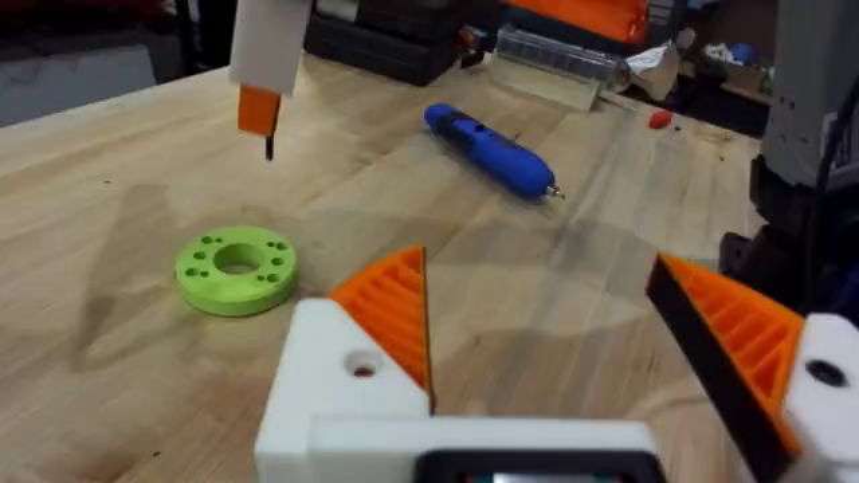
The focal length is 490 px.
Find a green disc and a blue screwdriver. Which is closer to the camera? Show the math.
Green disc: pixel (236, 263), depth ~ 39.5 cm
Blue screwdriver: pixel (502, 158), depth ~ 55.2 cm
Comparison: 39.5 < 55.2
Answer: green disc
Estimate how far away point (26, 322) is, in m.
0.325
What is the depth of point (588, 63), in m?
0.769
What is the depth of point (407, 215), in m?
0.493
